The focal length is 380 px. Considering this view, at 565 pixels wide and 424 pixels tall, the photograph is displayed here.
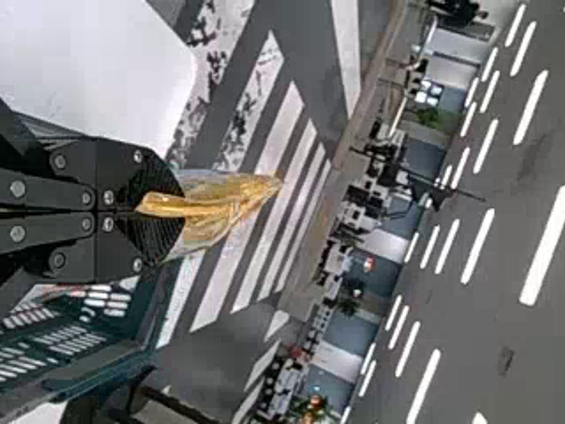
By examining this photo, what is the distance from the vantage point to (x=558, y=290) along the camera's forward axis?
3128 millimetres

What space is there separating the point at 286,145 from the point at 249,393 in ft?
18.204

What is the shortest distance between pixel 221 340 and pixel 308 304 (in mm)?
2692

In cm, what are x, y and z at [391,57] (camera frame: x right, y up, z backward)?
(200.8, 285.9, -693.3)

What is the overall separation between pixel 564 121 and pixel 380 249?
984.3cm

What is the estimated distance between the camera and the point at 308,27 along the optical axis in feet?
10.041

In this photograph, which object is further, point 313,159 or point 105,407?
point 313,159

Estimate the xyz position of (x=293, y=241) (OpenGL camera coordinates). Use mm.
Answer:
(181, -440, -5802)

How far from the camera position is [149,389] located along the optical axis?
2.676 meters

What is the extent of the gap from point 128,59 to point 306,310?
6.392 metres

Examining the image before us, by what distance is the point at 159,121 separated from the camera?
0.555 metres

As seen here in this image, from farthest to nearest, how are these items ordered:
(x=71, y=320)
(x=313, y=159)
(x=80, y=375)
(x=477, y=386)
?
(x=313, y=159) > (x=477, y=386) > (x=71, y=320) > (x=80, y=375)

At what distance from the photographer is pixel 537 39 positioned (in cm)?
736.4

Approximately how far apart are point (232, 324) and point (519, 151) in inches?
195.99

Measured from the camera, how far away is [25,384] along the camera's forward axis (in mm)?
302

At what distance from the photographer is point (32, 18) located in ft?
1.128

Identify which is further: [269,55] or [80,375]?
[269,55]

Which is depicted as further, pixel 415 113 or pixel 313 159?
pixel 415 113

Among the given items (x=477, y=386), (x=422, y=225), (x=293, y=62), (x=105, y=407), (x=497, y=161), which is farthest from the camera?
(x=422, y=225)

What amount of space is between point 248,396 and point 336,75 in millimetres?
6110

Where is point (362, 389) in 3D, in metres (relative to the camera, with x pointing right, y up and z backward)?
(2.483, -5.478, -11.660)

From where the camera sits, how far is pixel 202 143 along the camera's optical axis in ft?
7.295

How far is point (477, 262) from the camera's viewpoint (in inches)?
224.11
